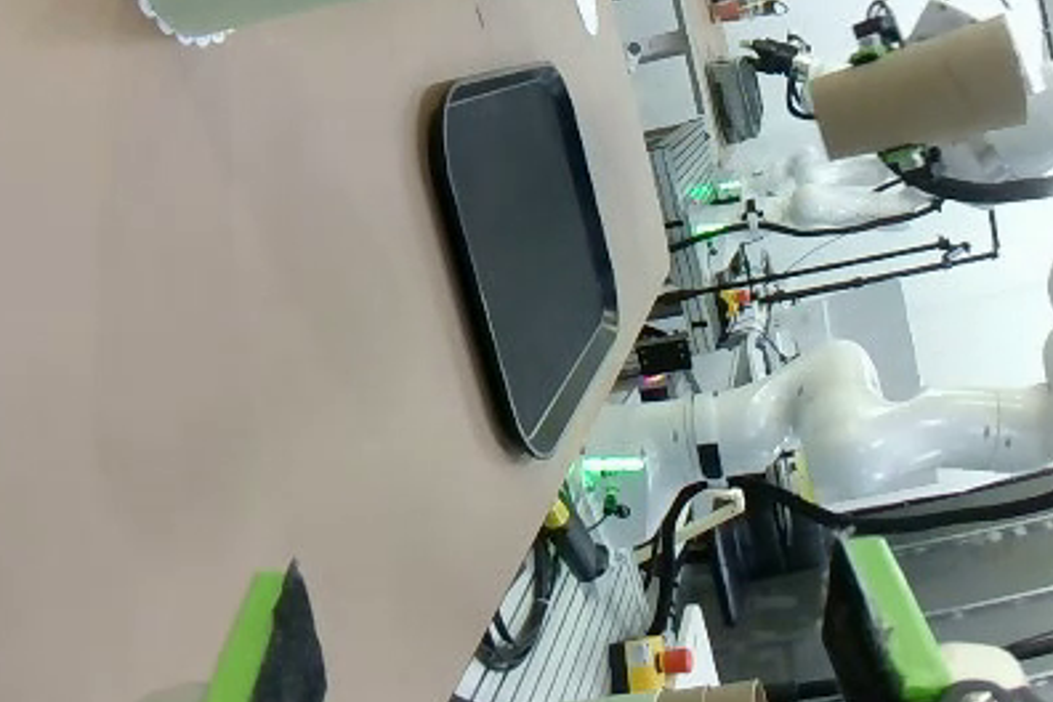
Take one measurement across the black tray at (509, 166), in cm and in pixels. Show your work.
Real span ≈ 27.9 cm
Opposite edges: (487, 74), (570, 418)
Span in the image = √((570 − 487)² + (418 − 74)²) = 354 px
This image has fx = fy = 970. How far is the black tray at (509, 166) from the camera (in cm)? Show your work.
Distance from the camera = focal length × real span / span in the image = 970 × 27.9 / 354 = 76.4 cm
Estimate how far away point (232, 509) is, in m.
0.335
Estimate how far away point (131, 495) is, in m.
0.283
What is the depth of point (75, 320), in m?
0.276
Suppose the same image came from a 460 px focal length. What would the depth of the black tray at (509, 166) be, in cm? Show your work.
Distance from the camera = focal length × real span / span in the image = 460 × 27.9 / 354 = 36.3 cm
